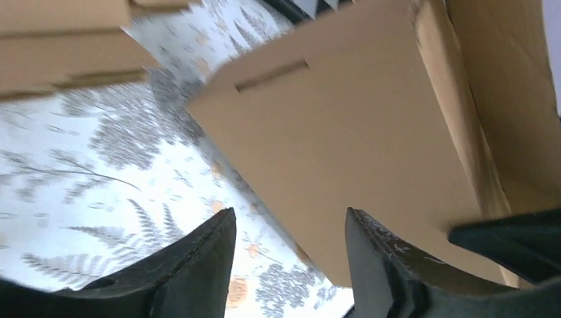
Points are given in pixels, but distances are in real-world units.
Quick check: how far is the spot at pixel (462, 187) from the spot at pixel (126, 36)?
0.249 m
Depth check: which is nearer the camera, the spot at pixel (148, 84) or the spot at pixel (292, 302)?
the spot at pixel (148, 84)
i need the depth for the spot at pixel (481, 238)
0.221 m
